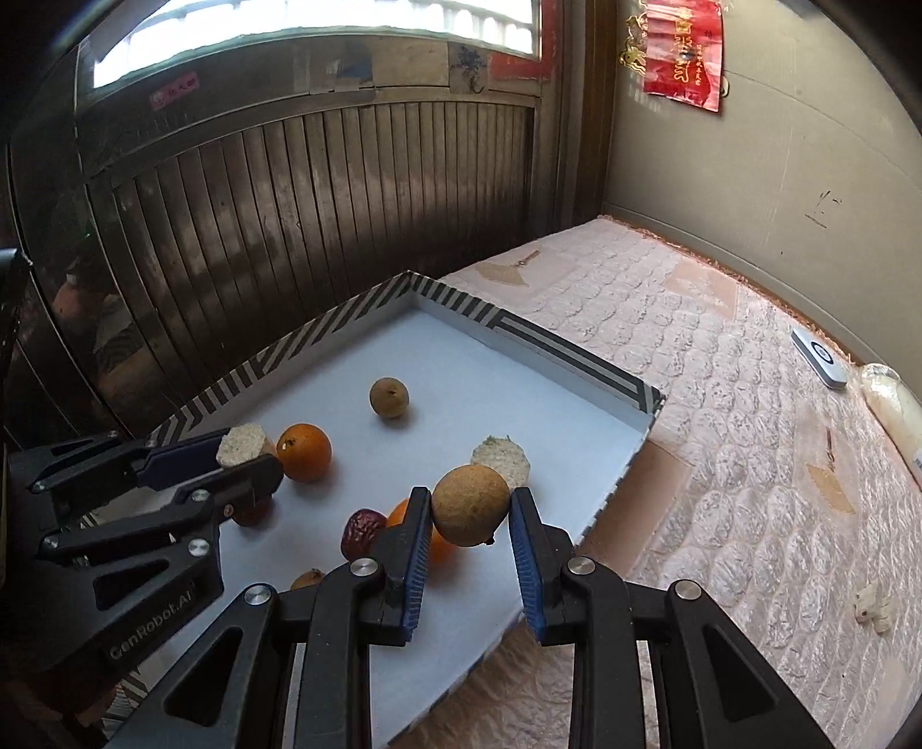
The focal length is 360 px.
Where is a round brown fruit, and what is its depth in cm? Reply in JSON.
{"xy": [389, 396], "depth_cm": 20.7}
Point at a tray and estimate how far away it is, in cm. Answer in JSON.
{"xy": [478, 370], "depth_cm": 25.1}
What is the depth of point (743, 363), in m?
0.265
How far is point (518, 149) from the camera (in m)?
0.475
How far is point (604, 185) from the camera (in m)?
0.624
